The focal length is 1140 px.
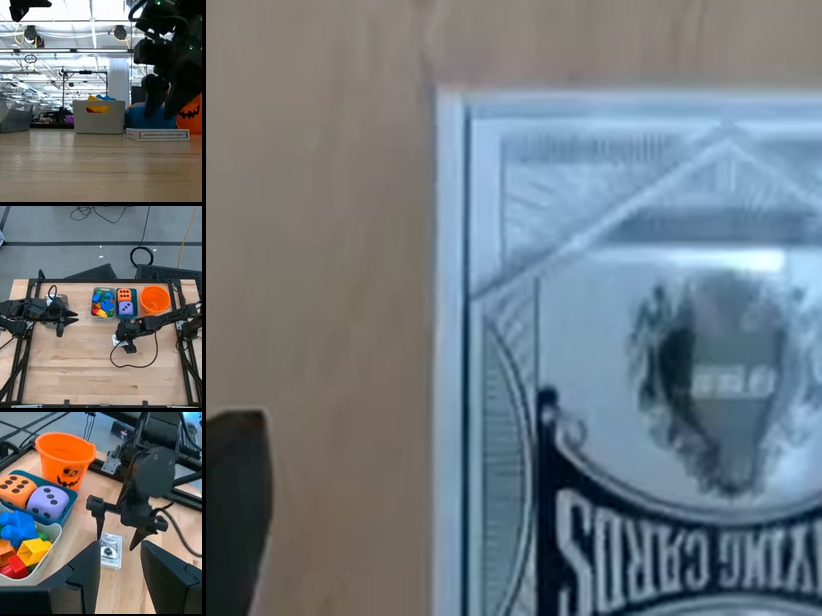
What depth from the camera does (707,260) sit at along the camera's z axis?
126mm

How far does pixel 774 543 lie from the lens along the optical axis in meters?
0.123

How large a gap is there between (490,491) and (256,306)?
44mm

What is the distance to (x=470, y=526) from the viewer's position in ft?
0.414

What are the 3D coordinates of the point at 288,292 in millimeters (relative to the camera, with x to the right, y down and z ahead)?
(-29, -2, 149)

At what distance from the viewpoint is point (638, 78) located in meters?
0.150

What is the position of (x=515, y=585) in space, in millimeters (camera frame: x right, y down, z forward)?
(0, 30, 125)

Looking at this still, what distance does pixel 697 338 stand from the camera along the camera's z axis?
0.411 feet

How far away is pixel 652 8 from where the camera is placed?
5.91 inches

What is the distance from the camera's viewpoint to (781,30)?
0.491 ft

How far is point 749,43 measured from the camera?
0.150 metres

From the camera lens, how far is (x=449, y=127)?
0.427ft

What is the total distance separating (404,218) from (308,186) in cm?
1.3

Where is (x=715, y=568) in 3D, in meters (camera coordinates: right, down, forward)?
(0.022, 0.028, 0.123)

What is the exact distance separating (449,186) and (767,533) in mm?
52
